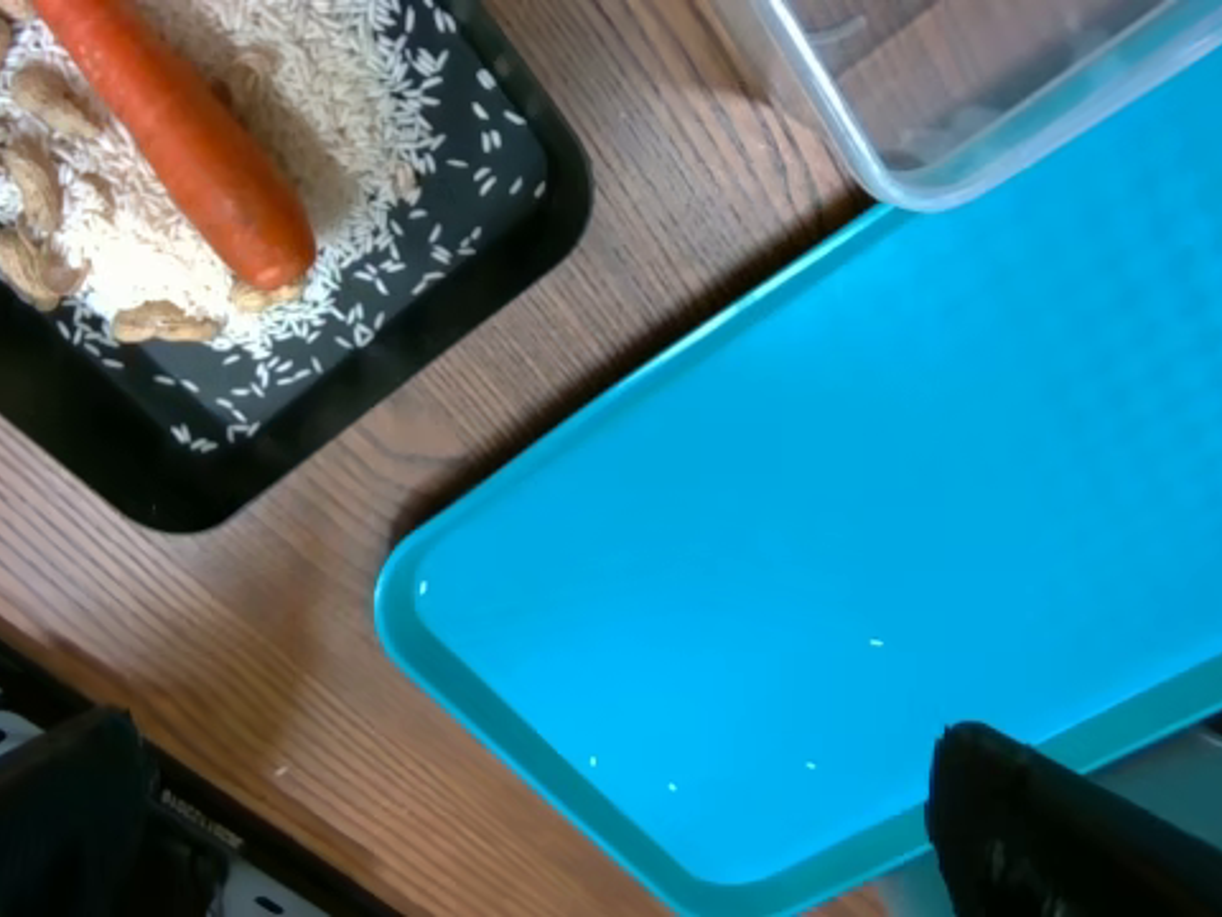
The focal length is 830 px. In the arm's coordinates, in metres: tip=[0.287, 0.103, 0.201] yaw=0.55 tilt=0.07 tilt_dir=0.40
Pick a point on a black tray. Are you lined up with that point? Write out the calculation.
Black tray: at (110, 416)
Going straight down, the gripper lands at: (496, 310)
Error right in the picture ≈ -0.133 m
Error up in the picture ≈ -0.043 m
Picture right, in the arm's axes = (cos(yaw), sin(yaw)) = (cos(0.55), sin(0.55)) = (0.853, 0.523)
Picture up, in the arm's axes = (-sin(yaw), cos(yaw)) = (-0.523, 0.853)
Move = error right * picture right + error up * picture up = -0.133 * (0.853, 0.523) + (-0.043) * (-0.523, 0.853) = (-0.091, -0.106) m
Goal = tip + move = (0.287, 0.103) + (-0.091, -0.106) = (0.196, -0.003) m
Distance to move = sqrt((-0.091)^2 + (-0.106)^2) = 0.140 m
Lined up (within 0.02 m)? 0.140 >= 0.02, so no
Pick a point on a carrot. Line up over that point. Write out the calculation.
Carrot: at (235, 194)
Going straight down, the gripper lands at: (496, 310)
Error right in the picture ≈ -0.072 m
Error up in the picture ≈ 0.035 m
Picture right, in the arm's axes = (cos(yaw), sin(yaw)) = (cos(0.55), sin(0.55)) = (0.853, 0.523)
Picture up, in the arm's axes = (-sin(yaw), cos(yaw)) = (-0.523, 0.853)
Move = error right * picture right + error up * picture up = -0.072 * (0.853, 0.523) + 0.035 * (-0.523, 0.853) = (-0.080, -0.008) m
Goal = tip + move = (0.287, 0.103) + (-0.080, -0.008) = (0.207, 0.095) m
Distance to move = sqrt((-0.080)^2 + (-0.008)^2) = 0.080 m
Lined up to begin with (within 0.02 m)? 0.080 >= 0.02, so no
